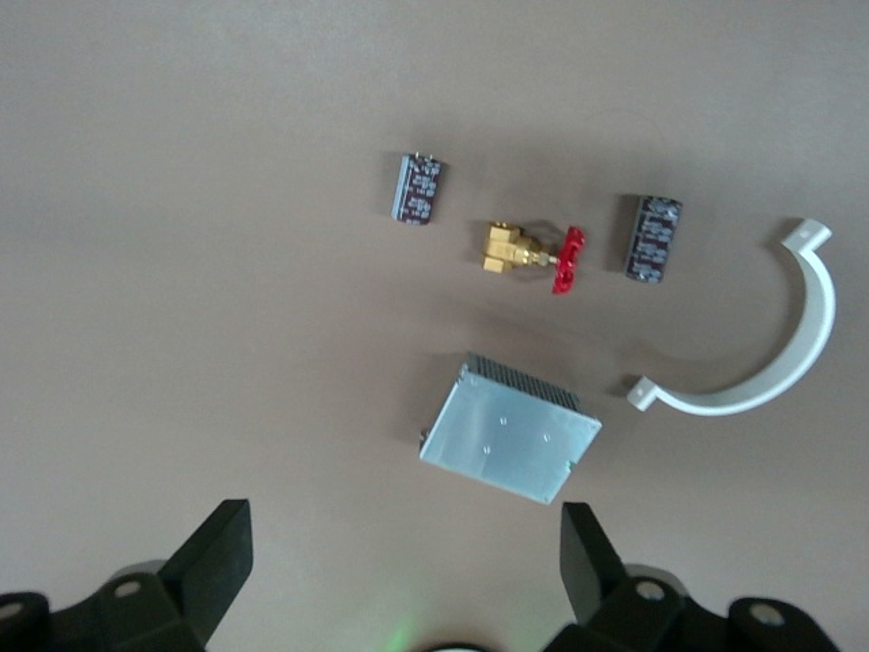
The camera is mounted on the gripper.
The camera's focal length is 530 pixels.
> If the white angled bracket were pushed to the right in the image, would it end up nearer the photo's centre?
no
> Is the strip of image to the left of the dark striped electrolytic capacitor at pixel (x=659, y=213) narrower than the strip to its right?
no
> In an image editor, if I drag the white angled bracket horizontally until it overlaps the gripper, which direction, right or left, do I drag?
left
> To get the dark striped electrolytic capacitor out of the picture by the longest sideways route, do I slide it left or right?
left
